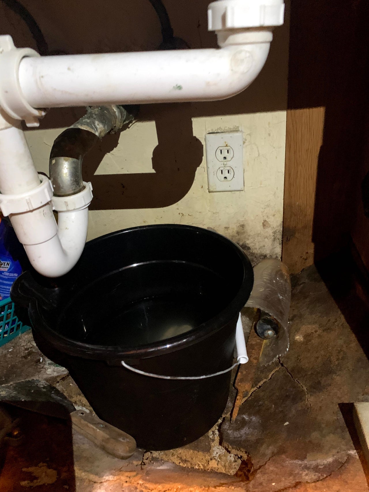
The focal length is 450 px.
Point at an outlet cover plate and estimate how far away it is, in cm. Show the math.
Pixel: (228, 162)
Endpoints: (224, 133), (226, 191)
Apparent span = sqrt((226 - 224)**2 + (191 - 133)**2) = 58 px
Real span ~ 9.7 cm
Distance from the camera = focal length * real span / apparent span = 450 * 9.7 / 58 = 75.3 cm
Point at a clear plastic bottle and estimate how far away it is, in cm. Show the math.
Pixel: (271, 306)
Endpoints: (269, 259), (273, 359)
Apparent span = sqrt((273 - 269)**2 + (359 - 259)**2) = 100 px
Real span ~ 17.8 cm
Distance from the camera = focal length * real span / apparent span = 450 * 17.8 / 100 = 80.1 cm
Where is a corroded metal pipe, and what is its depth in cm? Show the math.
Pixel: (81, 145)
Endpoints: (53, 193), (114, 105)
Apparent span = sqrt((114 - 53)**2 + (193 - 105)**2) = 107 px
Real span ~ 14.2 cm
Distance from the camera = focal length * real span / apparent span = 450 * 14.2 / 107 = 59.7 cm
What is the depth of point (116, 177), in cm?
78.4
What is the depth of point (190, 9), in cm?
63.6
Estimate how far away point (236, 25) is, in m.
0.47
